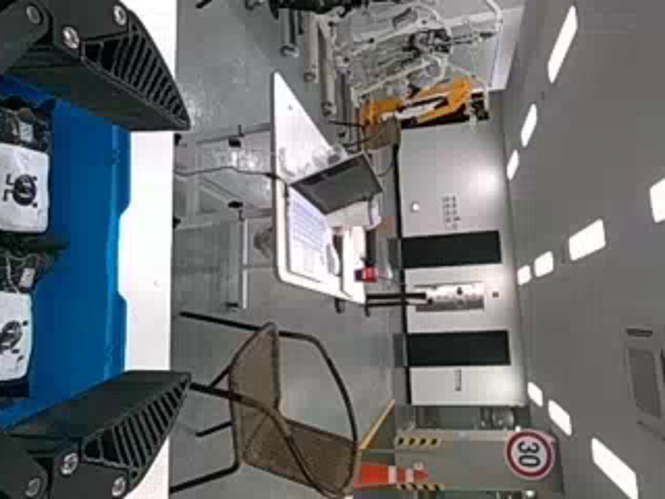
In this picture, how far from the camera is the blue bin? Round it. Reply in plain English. Depth: 0.4m.
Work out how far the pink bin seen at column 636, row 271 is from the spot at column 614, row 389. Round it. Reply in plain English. This photo doesn't show any pink bin.
